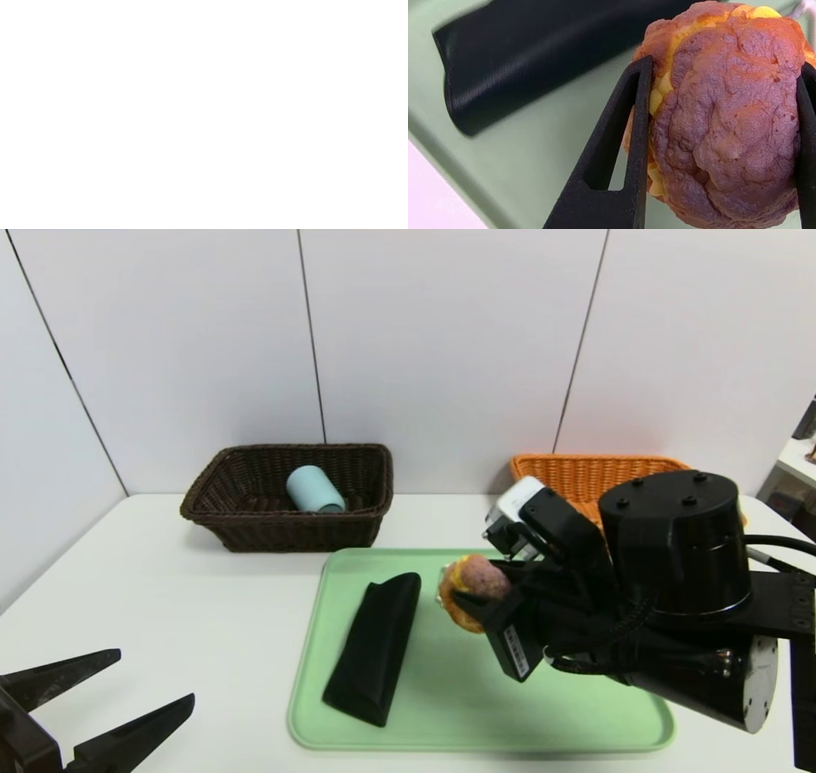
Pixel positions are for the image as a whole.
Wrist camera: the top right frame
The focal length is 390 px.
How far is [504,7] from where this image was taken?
22.2 centimetres

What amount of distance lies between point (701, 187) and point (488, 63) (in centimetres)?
14.4

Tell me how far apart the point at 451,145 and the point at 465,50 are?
0.186 ft

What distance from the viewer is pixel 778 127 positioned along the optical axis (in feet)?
0.288

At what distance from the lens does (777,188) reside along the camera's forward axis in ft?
0.299

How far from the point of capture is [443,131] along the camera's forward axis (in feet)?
0.781

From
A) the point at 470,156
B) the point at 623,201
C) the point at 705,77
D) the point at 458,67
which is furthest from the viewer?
the point at 470,156

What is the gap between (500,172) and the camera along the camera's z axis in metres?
0.230

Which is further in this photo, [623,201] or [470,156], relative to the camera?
[470,156]

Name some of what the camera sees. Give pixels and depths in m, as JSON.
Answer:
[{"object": "bun", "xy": [723, 117], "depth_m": 0.091}]

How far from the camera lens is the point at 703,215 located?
0.103 m

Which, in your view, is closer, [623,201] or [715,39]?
[623,201]

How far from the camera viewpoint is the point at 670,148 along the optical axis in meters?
0.100

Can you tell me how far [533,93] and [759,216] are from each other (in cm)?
15.2

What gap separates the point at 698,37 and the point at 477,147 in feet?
0.554

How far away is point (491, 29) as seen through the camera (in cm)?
21.6

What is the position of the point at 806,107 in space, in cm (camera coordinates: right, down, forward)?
(4.6, -0.1, 8.7)

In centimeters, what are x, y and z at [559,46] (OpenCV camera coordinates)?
(-2.6, -3.6, 21.1)
